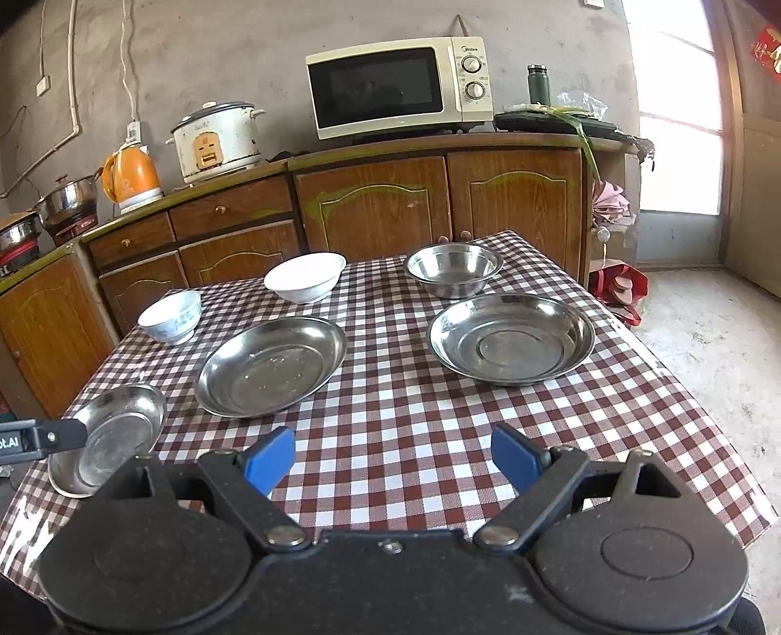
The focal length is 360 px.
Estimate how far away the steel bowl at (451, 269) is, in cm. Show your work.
Actual size ≈ 15.9 cm
Edges: (405, 270), (499, 270)
Apparent size = 499 - 405 = 94 px
Distance = focal length · actual size / apparent size = 360 · 15.9 / 94 = 60.9 cm
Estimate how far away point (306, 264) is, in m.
0.691
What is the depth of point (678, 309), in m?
1.234
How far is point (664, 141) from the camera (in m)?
1.260
